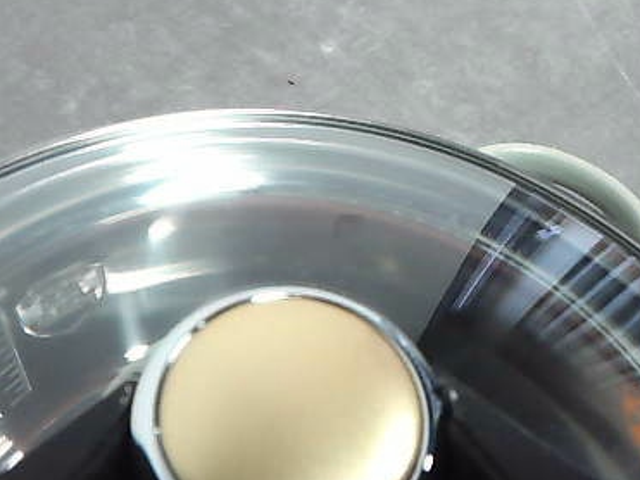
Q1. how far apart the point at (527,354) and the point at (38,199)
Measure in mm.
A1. approx 116 mm

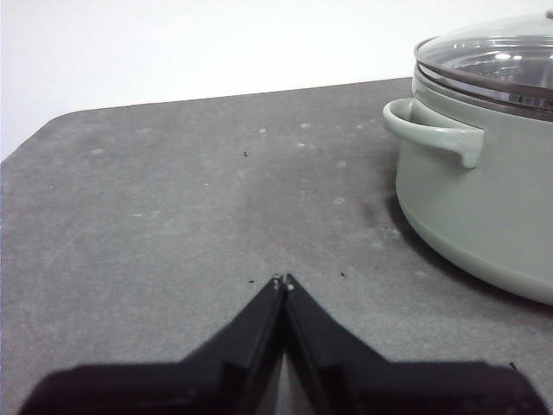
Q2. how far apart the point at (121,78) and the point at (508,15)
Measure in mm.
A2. approx 729 mm

